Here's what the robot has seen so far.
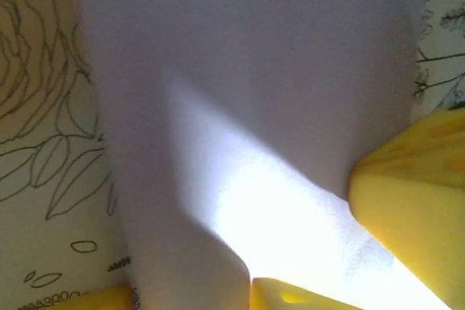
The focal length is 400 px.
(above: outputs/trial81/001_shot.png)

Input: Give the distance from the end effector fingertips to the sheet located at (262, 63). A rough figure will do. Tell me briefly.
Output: The gap from the gripper tips to the sheet located at (262, 63) is around 57 millimetres.
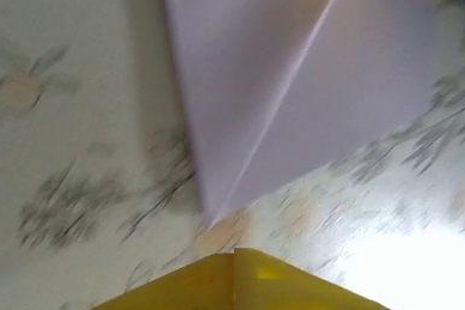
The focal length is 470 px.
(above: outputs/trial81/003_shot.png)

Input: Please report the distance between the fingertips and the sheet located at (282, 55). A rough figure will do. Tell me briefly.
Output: The Euclidean distance from the gripper fingertips to the sheet located at (282, 55) is 56 millimetres.
